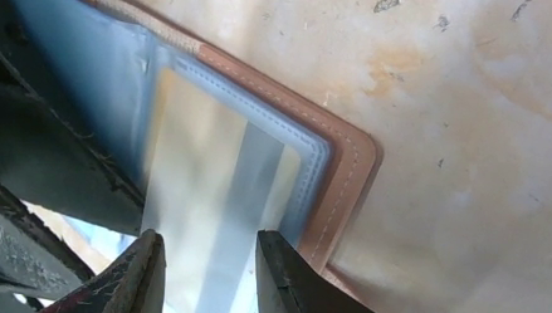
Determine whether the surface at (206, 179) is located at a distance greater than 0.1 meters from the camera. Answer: yes
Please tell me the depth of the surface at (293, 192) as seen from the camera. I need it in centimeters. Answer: 14.6
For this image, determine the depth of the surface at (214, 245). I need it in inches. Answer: 6.6
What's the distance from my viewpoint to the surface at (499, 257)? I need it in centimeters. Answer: 12.4
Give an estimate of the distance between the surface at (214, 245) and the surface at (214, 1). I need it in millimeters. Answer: 73
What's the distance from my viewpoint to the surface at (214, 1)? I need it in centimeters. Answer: 14.8
